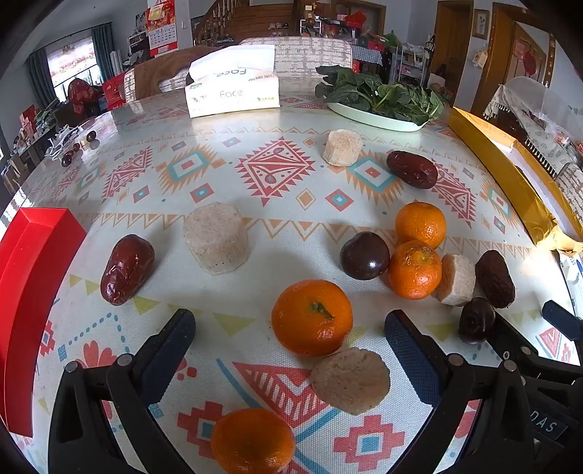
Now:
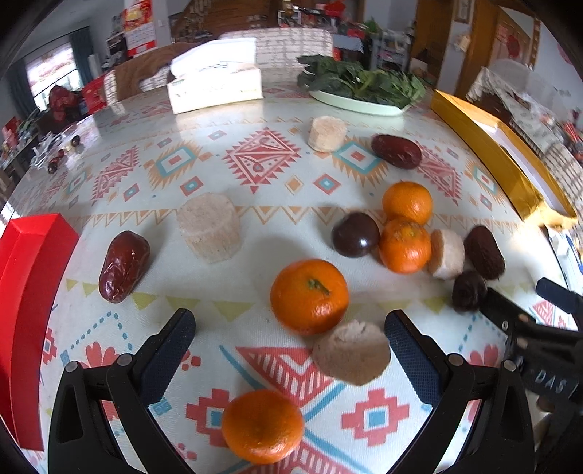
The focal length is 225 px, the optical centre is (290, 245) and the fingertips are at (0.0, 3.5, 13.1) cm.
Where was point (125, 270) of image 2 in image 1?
[127, 274]
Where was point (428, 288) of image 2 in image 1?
[435, 315]
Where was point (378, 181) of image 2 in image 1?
[392, 199]
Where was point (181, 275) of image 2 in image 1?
[184, 284]
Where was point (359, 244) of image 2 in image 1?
[368, 267]
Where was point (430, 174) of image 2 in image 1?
[444, 194]
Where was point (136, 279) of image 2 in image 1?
[139, 283]
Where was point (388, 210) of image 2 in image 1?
[400, 232]
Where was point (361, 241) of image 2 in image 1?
[370, 263]
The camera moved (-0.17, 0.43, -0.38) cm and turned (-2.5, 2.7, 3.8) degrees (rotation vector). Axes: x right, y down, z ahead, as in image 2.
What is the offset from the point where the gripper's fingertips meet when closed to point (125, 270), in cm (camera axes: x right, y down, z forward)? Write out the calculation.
In image 1: (127, 274)
Lens distortion: too large to triangulate
Depth ≈ 10.5 cm
Right of the camera ≈ -9.7 cm
Down from the camera ≈ 1.5 cm
Offset = (right, down, depth) - fingertips = (-9.7, 1.5, 10.5) - (0.0, 3.5, 13.1) = (-9.7, -2.0, -2.6) cm
Would closing now pinch that exact spot? no
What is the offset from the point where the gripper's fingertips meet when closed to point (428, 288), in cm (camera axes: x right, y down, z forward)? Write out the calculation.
In image 1: (435, 315)
Lens distortion: too large to triangulate
Depth ≈ 12.2 cm
Right of the camera ≈ 8.8 cm
Down from the camera ≈ 2.7 cm
Offset = (right, down, depth) - fingertips = (8.8, 2.7, 12.2) - (0.0, 3.5, 13.1) = (8.8, -0.8, -0.9) cm
Would closing now pinch that exact spot? no
